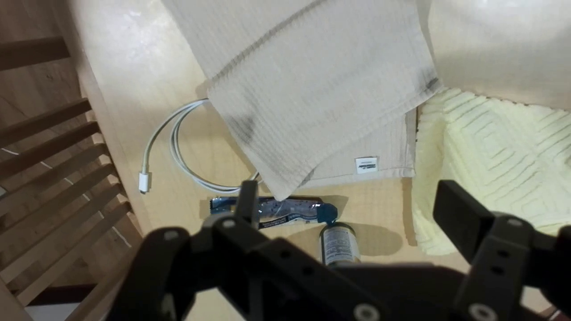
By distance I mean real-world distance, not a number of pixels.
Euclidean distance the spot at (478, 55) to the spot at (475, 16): 0.039 m
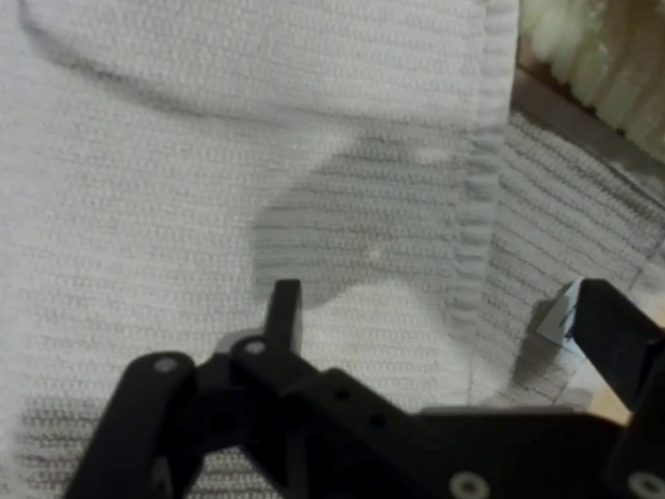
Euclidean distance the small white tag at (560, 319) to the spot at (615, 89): 0.078 m
